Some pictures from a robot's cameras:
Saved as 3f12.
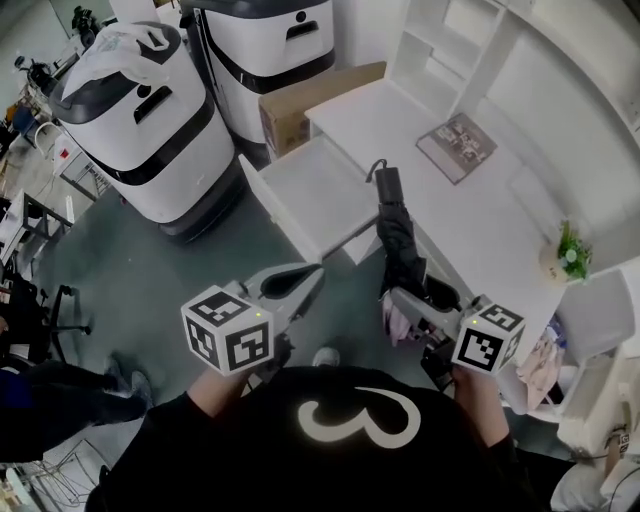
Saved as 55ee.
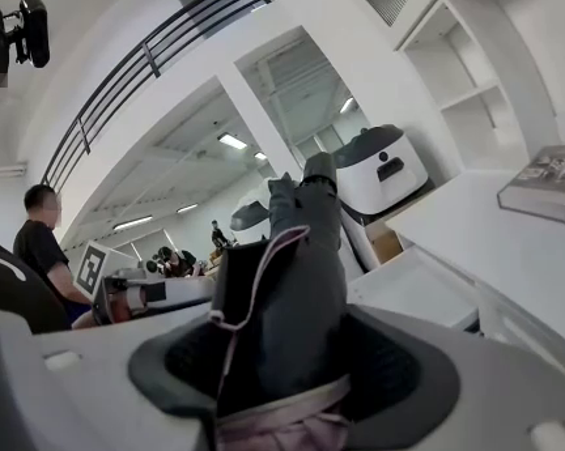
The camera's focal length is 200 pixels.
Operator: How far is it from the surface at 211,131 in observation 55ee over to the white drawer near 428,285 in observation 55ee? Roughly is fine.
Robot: 3.6 m
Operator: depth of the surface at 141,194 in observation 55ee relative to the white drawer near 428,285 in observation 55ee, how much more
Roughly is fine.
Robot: 2.9 m
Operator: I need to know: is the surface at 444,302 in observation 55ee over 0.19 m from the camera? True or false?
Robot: true
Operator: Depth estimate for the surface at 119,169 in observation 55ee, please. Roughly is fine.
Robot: 2.1 m
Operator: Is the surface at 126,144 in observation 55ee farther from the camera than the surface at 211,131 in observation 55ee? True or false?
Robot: false
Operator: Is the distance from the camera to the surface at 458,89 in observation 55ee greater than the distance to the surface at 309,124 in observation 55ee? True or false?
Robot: false
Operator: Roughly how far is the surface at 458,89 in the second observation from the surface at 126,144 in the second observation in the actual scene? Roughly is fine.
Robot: 2.9 m
